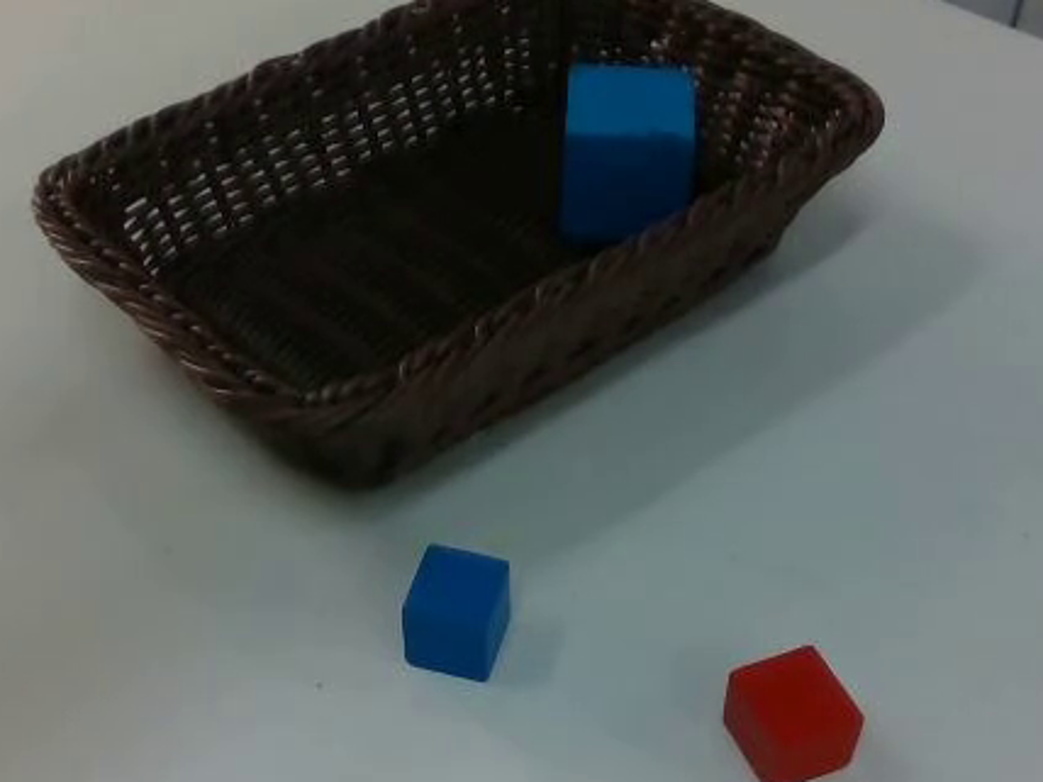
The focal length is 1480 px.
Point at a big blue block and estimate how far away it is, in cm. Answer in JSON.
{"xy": [627, 113], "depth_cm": 57.0}
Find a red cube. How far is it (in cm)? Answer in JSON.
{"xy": [795, 722], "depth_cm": 43.2}
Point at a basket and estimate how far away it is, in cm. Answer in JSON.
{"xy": [330, 230], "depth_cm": 61.4}
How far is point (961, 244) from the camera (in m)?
0.626
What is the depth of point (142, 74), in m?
0.718
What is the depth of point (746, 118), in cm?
61.8
